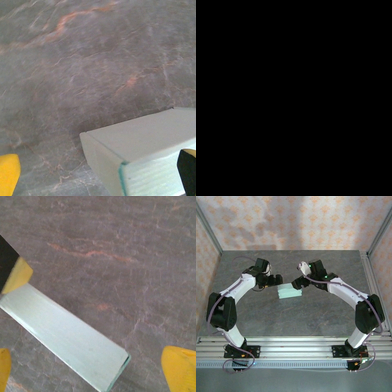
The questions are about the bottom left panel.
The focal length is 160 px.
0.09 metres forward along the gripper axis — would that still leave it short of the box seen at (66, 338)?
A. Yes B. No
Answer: B
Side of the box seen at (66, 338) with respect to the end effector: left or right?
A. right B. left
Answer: B
